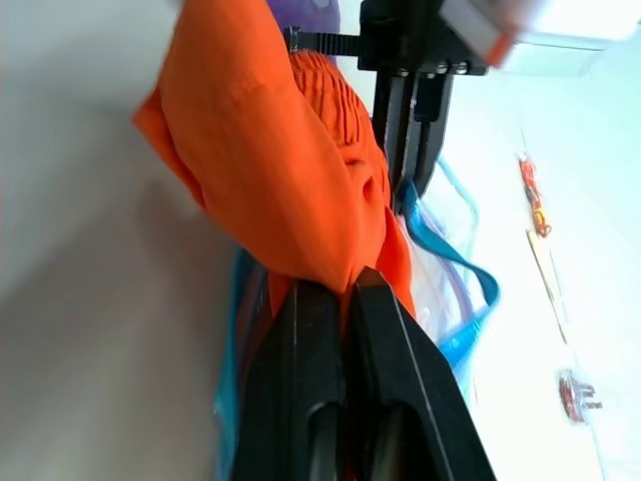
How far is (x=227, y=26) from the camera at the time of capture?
69 millimetres

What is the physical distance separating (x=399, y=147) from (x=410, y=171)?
0.044ft

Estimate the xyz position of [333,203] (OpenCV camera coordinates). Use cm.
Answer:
(0.4, -0.7, 7.5)

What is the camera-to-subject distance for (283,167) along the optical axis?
71mm

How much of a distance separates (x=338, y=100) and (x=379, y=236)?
0.138ft

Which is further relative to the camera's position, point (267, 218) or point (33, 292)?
point (33, 292)

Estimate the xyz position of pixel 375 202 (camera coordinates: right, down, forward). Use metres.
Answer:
(0.017, -0.010, 0.107)

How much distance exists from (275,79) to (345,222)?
0.097ft

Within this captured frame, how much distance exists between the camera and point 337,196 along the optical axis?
2.99 inches

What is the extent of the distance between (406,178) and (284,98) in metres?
0.109

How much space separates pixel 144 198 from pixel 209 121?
115mm

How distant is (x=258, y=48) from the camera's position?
0.071 m

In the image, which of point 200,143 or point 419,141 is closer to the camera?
point 200,143

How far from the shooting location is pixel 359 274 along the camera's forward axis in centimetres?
7.8

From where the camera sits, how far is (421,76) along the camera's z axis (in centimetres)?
15.1

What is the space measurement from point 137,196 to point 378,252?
12.0 cm

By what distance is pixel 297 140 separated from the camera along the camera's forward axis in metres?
0.073

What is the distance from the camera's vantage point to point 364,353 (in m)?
0.064

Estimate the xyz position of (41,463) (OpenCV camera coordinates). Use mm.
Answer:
(-88, 73, 127)

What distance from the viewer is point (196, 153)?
80 millimetres
